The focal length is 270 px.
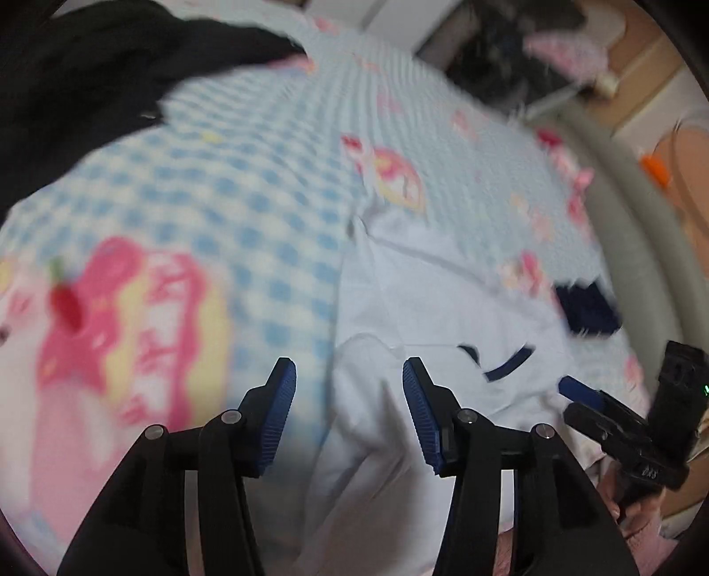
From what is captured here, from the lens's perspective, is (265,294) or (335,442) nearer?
(335,442)

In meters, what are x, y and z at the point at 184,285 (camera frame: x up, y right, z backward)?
(0.005, -0.085, -0.126)

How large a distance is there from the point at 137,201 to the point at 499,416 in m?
0.330

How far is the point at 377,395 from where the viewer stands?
0.488ft

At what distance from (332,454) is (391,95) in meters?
0.709

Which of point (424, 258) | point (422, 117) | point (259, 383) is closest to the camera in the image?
point (259, 383)

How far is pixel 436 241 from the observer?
27.8 cm

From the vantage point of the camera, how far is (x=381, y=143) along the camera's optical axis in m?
0.358

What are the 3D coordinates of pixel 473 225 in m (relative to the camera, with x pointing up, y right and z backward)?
(0.104, 0.193, -0.380)

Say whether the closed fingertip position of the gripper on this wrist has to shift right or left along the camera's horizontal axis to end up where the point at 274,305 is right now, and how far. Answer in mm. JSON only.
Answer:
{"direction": "left", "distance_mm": 44}

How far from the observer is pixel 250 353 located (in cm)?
13.5

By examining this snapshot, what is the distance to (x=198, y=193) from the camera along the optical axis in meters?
0.157

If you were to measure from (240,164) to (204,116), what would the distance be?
4.07 inches

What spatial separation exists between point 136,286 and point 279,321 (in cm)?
8.7

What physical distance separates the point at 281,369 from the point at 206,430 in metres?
0.043

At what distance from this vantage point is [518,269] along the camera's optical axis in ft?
1.331

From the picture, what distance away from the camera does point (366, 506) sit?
11.7cm

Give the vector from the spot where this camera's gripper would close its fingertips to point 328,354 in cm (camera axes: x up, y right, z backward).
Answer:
(-0.2, -1.2, -3.4)

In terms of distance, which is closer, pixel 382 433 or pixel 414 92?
pixel 382 433

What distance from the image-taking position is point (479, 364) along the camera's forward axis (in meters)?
0.231

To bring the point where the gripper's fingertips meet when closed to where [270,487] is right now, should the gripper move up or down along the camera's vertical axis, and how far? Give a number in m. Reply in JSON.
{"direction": "down", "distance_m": 0.065}

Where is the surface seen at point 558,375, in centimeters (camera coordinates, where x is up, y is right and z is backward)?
(-11.7, 30.3, -29.5)

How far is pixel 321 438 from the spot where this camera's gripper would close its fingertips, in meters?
0.048

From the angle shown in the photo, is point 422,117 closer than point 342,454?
No

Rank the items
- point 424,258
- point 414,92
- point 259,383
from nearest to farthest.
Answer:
point 259,383, point 424,258, point 414,92

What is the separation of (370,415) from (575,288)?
1.786 ft

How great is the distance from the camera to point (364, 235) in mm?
231
